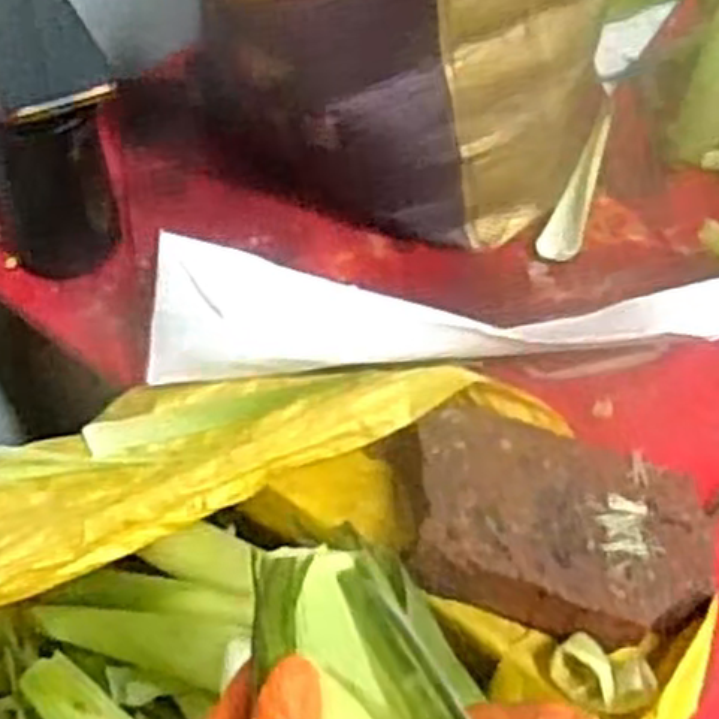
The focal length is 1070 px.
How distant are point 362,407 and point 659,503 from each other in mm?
184

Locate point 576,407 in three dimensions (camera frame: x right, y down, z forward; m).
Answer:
(0.149, 0.030, 0.764)

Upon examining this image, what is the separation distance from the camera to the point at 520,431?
681 mm

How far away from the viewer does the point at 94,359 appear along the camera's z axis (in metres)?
0.787

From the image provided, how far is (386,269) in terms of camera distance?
0.806 meters

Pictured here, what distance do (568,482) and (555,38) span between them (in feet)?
1.120

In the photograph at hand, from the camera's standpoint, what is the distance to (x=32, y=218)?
0.775m

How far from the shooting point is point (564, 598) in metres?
0.617

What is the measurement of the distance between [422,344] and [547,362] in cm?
11.4

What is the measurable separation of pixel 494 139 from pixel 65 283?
0.343m

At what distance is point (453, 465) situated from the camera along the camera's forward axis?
66.1 centimetres

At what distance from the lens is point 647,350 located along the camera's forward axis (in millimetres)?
796

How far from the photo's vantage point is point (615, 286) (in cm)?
79.0

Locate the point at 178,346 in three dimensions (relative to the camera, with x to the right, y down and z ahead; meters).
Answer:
(-0.116, -0.010, 0.679)

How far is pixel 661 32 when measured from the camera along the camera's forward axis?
1060 mm

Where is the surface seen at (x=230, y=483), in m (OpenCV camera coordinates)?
(-0.081, 0.075, 0.670)
